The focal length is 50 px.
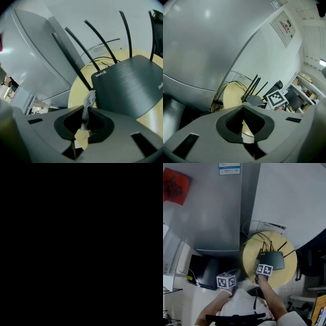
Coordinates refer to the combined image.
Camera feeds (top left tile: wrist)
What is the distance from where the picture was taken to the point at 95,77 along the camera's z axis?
16.0 cm

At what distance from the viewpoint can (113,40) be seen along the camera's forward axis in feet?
0.872

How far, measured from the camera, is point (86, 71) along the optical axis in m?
0.302

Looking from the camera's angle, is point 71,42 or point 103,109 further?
point 71,42

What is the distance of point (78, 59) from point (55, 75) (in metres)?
0.319

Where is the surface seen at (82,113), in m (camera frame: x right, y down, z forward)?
(0.002, 0.073, 0.098)

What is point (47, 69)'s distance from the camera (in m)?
0.222

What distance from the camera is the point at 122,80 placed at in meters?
0.099

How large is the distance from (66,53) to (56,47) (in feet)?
1.387

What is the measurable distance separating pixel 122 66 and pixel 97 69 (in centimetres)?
9.4

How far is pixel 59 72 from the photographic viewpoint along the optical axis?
30.4 centimetres

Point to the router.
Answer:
[134,86]

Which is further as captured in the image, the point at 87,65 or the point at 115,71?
the point at 87,65

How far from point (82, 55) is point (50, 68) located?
0.333 m

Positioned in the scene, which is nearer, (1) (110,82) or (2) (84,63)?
(1) (110,82)

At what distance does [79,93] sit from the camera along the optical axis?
0.703 feet

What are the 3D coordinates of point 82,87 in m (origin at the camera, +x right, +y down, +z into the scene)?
(0.007, 0.027, 0.230)

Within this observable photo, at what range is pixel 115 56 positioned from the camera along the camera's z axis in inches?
9.95

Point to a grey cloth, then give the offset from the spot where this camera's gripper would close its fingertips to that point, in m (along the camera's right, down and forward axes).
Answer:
(88, 101), offset (0.013, -0.004, -0.003)
